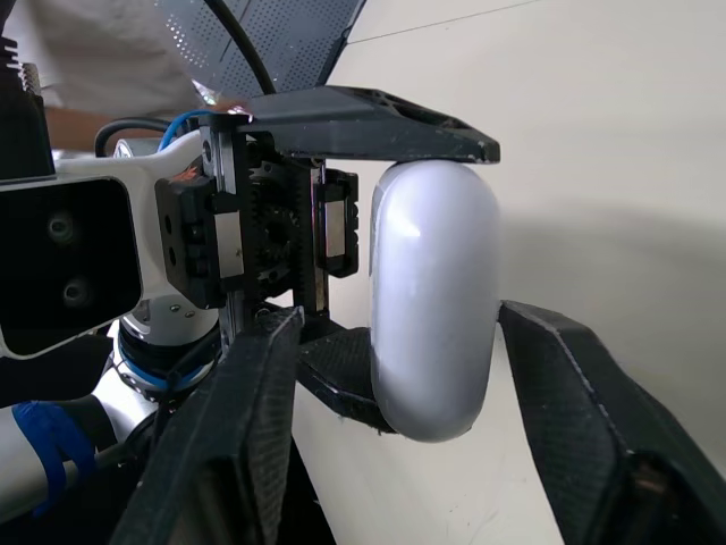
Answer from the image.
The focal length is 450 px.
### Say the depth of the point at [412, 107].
8.7 centimeters

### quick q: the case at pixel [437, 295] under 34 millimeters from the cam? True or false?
False

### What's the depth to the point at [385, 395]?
8.4 centimeters

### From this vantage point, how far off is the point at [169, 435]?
6.4 centimeters

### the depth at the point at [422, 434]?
8.2 centimeters

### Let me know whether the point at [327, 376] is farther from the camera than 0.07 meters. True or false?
True

